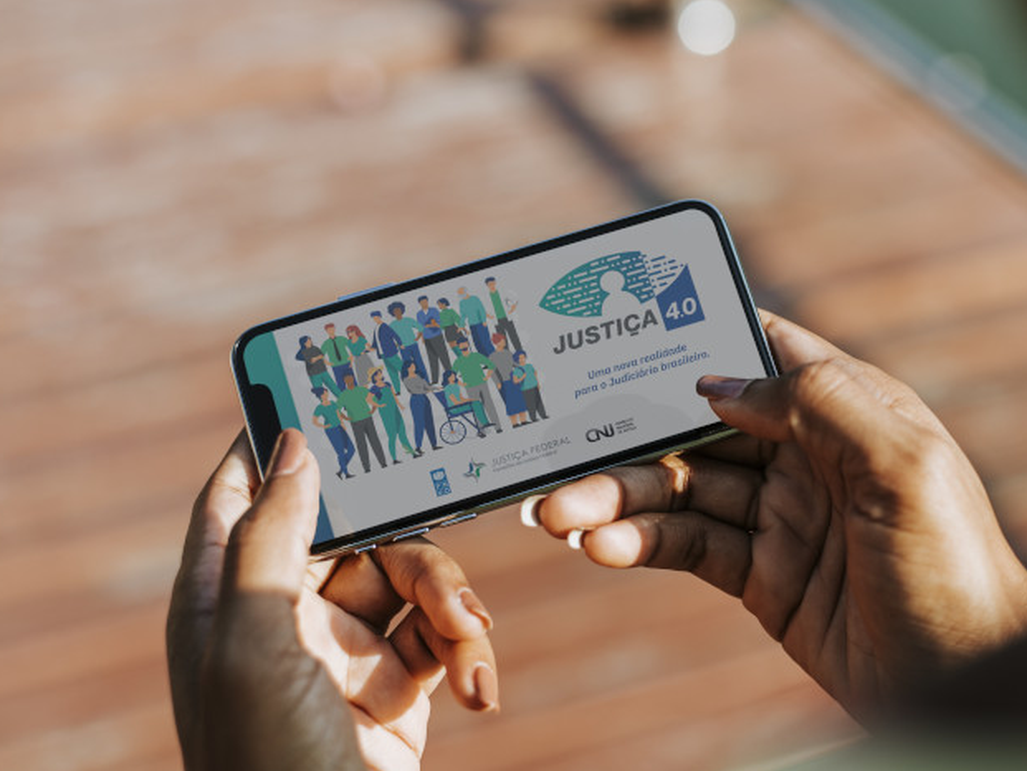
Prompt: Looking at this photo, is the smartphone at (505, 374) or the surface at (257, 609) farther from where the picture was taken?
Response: the smartphone at (505, 374)

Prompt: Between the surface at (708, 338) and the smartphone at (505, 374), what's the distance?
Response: 2.3 inches

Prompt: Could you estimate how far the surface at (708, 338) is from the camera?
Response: 23.5 inches

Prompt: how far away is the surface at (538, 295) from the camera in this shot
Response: 23.5 inches

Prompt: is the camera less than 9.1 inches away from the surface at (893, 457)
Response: no

